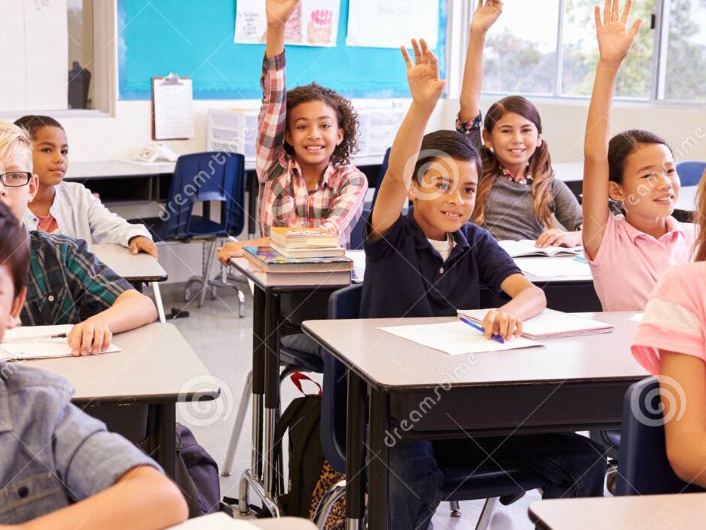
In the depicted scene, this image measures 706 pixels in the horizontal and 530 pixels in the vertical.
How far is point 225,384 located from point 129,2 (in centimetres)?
281

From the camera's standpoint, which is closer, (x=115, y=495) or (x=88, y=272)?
(x=115, y=495)

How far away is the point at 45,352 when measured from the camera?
2.19m

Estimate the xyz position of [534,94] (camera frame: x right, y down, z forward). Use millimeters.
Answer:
(1241, -1168, 7611)

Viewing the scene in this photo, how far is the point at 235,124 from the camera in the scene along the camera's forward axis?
6.31 meters

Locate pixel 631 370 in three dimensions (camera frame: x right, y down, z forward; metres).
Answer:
(0.55, 0.21, 2.19)

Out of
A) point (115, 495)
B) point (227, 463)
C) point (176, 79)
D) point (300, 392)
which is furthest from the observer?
point (176, 79)

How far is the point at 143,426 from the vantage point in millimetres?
2006

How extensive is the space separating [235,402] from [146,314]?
1.80 meters

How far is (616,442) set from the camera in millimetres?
2720

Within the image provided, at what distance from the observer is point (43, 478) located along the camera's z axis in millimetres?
1303

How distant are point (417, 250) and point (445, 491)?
2.14ft

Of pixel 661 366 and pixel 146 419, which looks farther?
pixel 146 419

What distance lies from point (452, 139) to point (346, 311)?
1.65 feet

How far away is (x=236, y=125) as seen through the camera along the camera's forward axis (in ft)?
20.6

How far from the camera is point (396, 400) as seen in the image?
2093mm

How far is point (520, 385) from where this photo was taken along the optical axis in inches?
83.7

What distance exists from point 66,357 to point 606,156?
1489 mm

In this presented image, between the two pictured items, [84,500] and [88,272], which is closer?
[84,500]

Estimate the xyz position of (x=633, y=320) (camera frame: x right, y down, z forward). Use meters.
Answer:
(0.68, 0.13, 2.67)

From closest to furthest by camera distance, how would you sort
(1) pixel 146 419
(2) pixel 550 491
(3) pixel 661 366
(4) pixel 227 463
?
(3) pixel 661 366
(1) pixel 146 419
(2) pixel 550 491
(4) pixel 227 463

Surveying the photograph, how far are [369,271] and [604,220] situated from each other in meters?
0.64

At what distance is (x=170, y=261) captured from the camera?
21.6 feet
